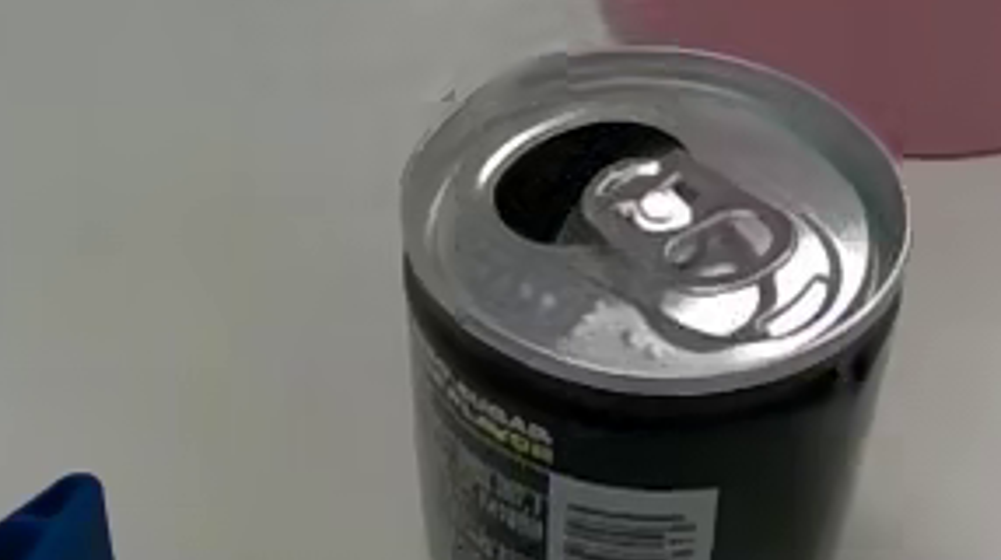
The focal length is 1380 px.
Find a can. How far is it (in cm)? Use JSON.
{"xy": [645, 470], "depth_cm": 12.8}
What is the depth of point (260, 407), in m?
0.249
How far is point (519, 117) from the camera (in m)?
0.154
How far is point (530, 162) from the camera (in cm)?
14.9
